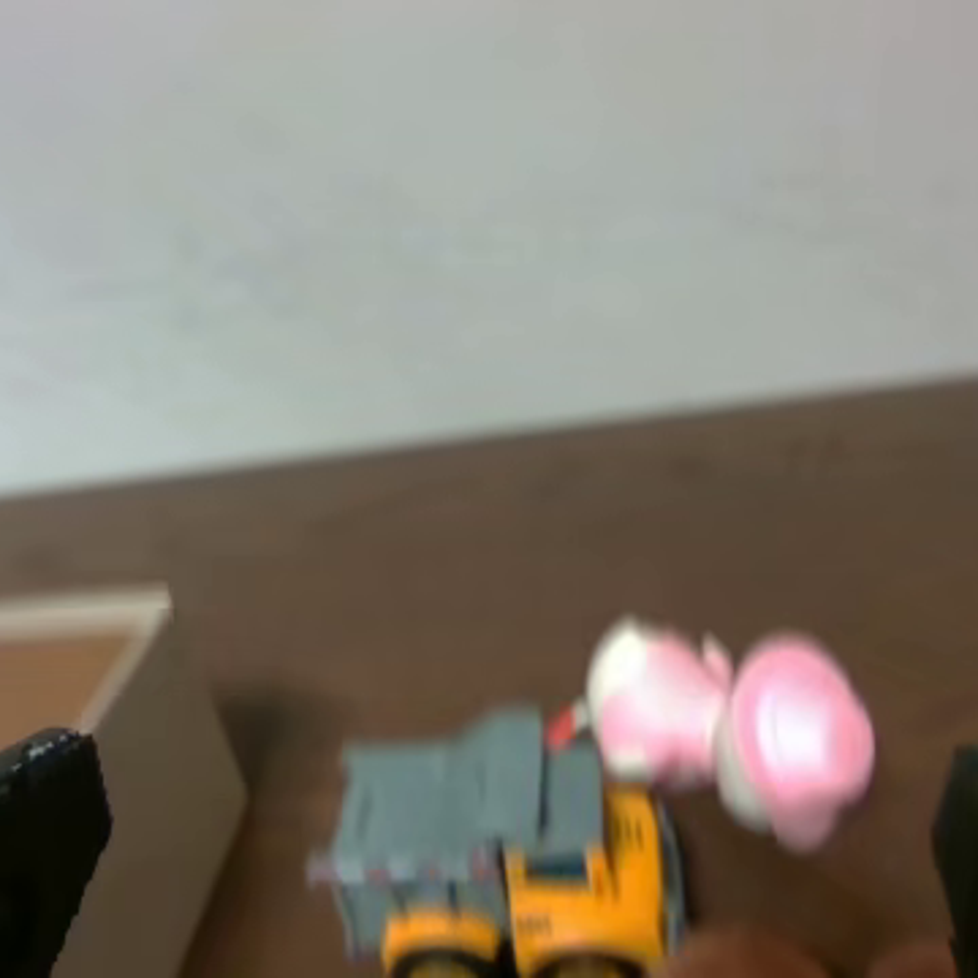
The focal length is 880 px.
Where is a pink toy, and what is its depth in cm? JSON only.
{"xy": [767, 732], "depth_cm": 28.1}
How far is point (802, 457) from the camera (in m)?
0.54
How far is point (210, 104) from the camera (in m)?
0.53
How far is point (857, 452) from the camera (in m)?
0.54
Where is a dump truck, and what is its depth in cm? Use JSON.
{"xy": [495, 867], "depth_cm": 23.6}
